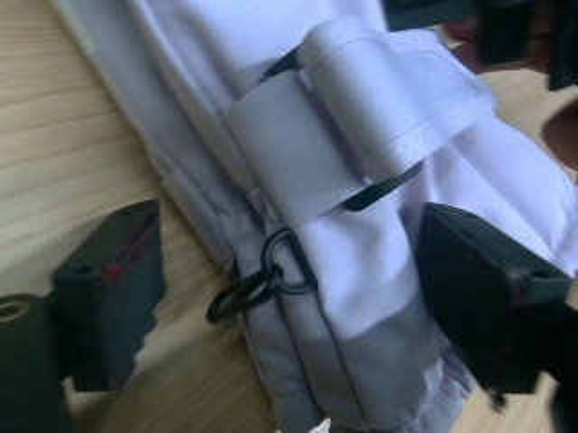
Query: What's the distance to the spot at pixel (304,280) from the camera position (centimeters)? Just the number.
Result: 8.6
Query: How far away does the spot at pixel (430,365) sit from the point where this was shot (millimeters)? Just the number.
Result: 89
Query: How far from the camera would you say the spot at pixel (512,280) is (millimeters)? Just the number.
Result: 71
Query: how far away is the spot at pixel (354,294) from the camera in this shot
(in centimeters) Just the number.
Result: 8.7
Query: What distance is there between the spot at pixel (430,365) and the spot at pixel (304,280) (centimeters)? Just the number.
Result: 3.4
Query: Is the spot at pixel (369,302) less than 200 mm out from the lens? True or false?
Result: True
